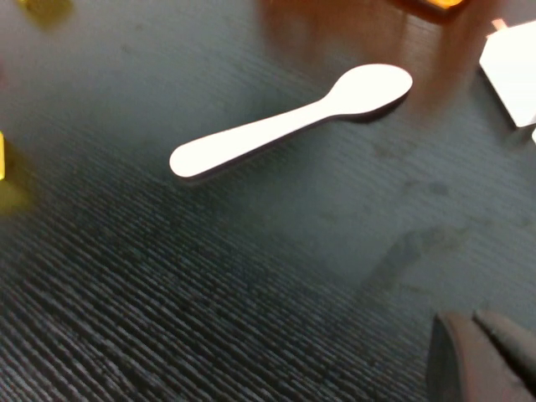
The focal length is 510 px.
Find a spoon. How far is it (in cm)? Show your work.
Pixel: (293, 121)
Edges: (170, 159), (408, 73)
Apparent size = √((408 − 170)² + (159 − 73)²) = 253 px
Actual size ≈ 16.3 cm
Depth = focal length × actual size ÷ apparent size = 510 × 16.3 ÷ 253 = 32.9 cm
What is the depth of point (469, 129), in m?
0.310
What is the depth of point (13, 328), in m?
0.273
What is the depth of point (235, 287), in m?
0.275
